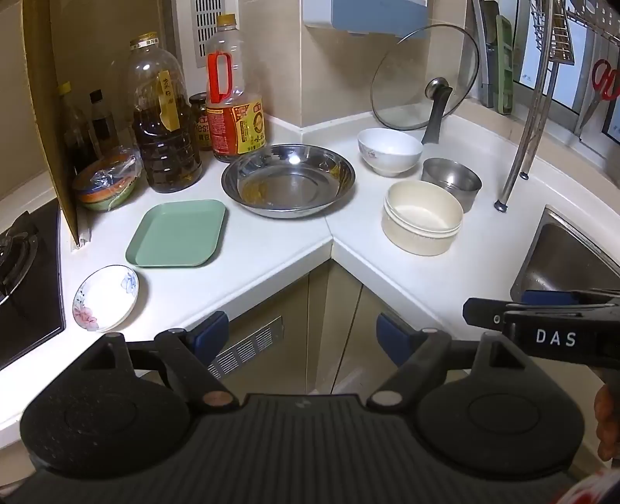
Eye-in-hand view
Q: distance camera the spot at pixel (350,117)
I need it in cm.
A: Approximately 59.7 centimeters.
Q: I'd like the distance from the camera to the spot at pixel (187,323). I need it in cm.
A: Approximately 29.5 centimeters.
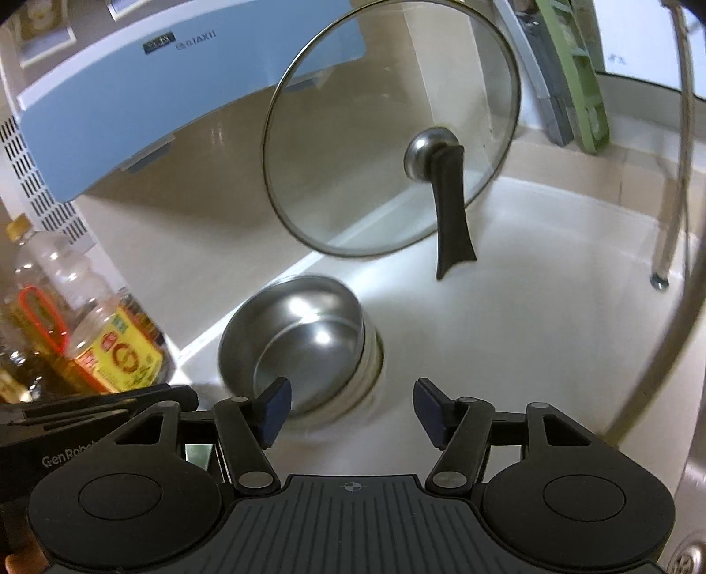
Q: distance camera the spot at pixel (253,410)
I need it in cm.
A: Approximately 9.6 centimeters.
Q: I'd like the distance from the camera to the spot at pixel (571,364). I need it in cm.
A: Approximately 25.4 centimeters.
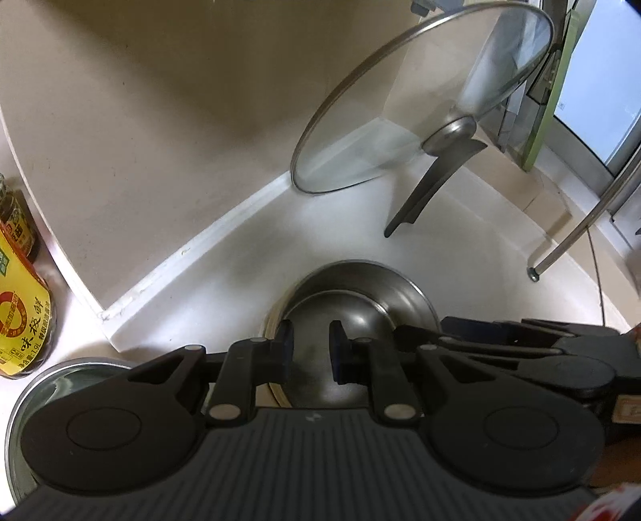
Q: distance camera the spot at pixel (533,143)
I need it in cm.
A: Approximately 32.9 centimeters.
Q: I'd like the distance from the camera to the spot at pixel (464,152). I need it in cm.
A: Approximately 25.8 centimeters.
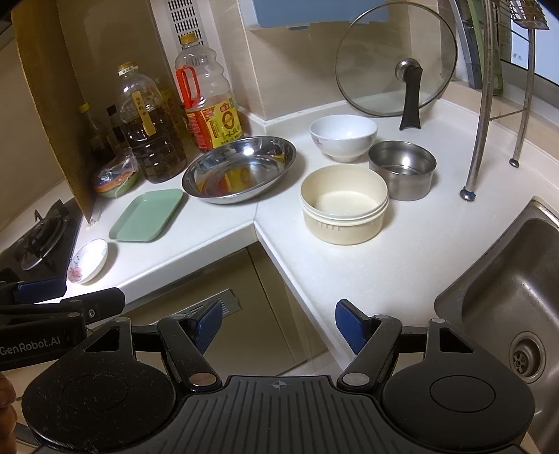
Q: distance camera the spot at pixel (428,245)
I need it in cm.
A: Approximately 30.1 centimeters.
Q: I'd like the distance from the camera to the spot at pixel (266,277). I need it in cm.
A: Approximately 51.1 centimeters.
